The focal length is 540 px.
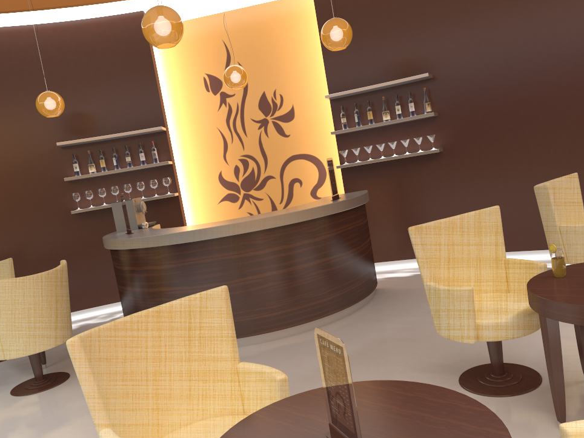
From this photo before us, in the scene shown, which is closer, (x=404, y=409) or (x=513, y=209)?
(x=404, y=409)

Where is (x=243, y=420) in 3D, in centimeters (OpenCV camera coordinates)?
(-16, 67, 179)

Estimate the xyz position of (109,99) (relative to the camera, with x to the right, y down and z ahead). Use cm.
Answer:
(-238, -157, 703)

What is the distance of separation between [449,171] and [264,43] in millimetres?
3179

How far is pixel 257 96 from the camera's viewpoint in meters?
7.67

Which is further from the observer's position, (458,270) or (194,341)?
(458,270)

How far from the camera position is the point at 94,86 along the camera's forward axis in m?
7.00

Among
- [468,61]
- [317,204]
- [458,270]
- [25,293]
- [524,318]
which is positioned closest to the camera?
[524,318]

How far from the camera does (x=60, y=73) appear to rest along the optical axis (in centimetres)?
691

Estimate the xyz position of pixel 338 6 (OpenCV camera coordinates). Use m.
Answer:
(0.57, -2.61, 6.59)

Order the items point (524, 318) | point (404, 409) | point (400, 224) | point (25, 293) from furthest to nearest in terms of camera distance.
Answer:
point (400, 224) > point (25, 293) > point (524, 318) > point (404, 409)

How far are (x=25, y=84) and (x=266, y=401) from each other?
6.13 m

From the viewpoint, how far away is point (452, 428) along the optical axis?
1514mm

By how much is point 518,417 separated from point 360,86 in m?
4.70

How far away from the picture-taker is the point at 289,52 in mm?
7534

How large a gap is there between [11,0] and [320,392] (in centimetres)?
646

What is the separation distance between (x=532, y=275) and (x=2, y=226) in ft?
20.3

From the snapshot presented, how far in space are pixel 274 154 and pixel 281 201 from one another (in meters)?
0.69

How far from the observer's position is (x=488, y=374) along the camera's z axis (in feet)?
10.8

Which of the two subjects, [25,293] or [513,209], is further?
[513,209]

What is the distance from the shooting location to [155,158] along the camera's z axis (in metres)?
7.00

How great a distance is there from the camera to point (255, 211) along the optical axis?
7877 mm

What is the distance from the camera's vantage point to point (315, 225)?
16.0 feet
